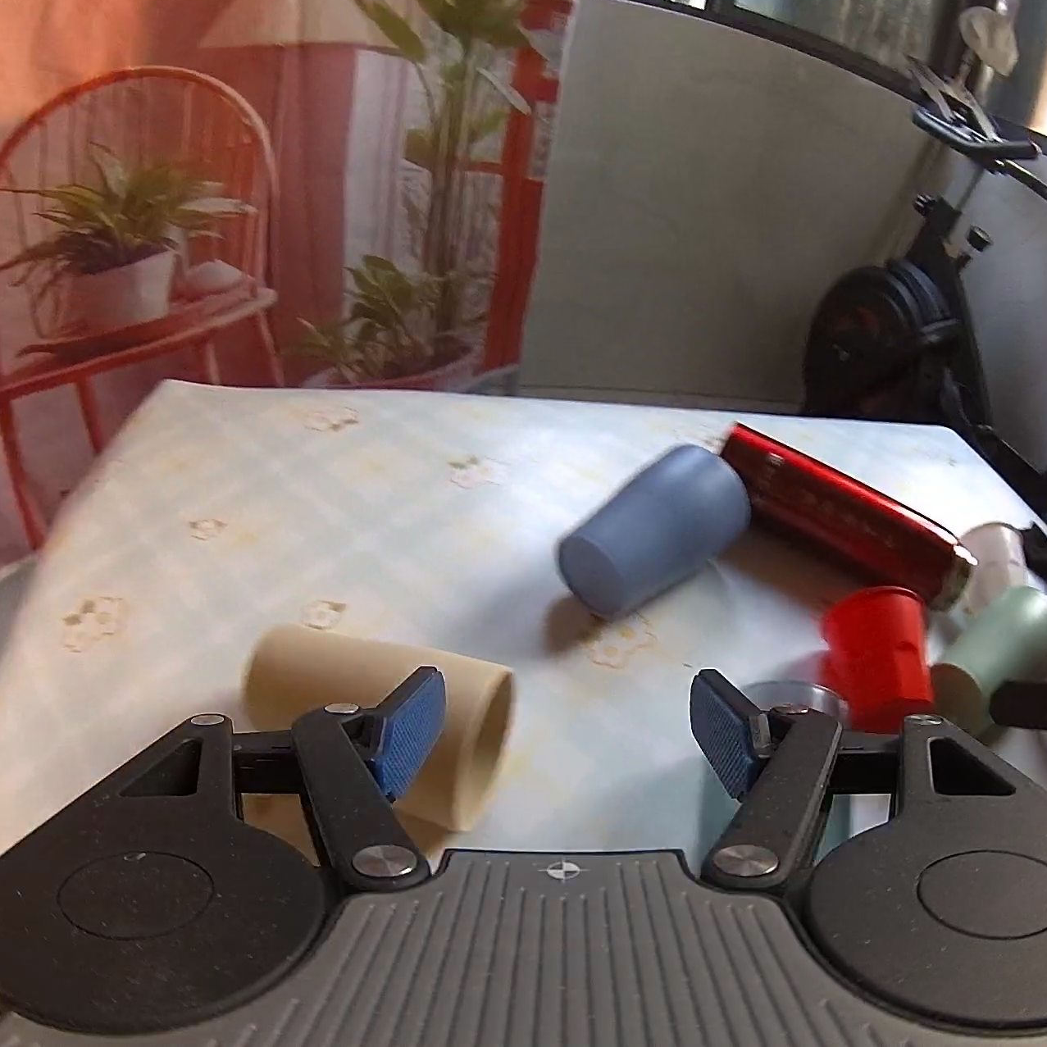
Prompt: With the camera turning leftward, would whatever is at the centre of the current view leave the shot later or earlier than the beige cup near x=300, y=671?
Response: Earlier

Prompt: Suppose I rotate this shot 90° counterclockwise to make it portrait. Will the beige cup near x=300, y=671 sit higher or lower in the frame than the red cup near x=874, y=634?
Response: Lower

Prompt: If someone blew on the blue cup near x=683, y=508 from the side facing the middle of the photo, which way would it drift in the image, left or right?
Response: Right

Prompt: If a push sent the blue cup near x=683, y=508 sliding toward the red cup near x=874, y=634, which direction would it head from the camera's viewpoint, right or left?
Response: Right

